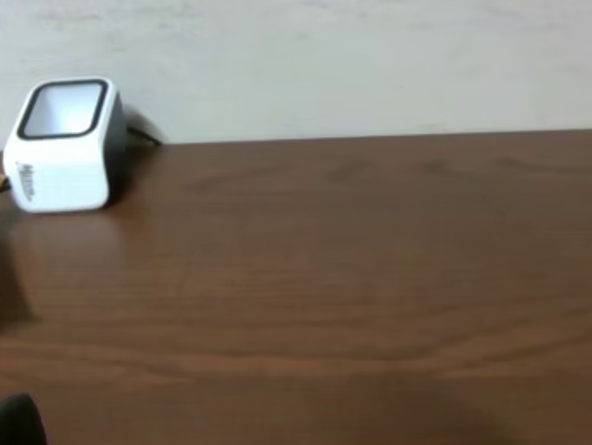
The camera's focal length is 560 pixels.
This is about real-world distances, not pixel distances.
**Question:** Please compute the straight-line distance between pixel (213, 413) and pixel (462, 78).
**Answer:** 0.426m

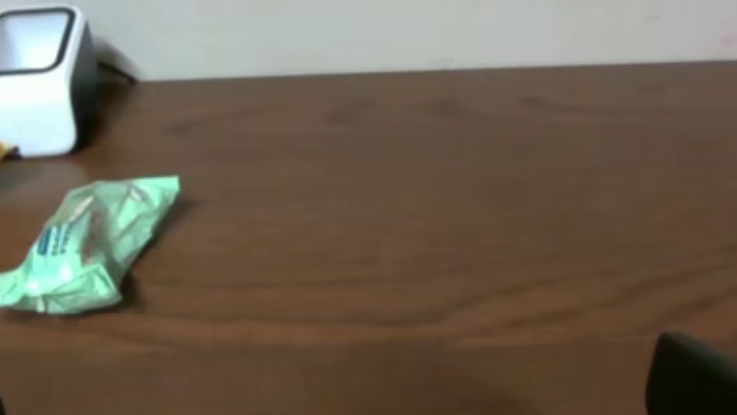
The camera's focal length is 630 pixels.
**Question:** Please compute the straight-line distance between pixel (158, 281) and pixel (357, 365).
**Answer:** 0.129m

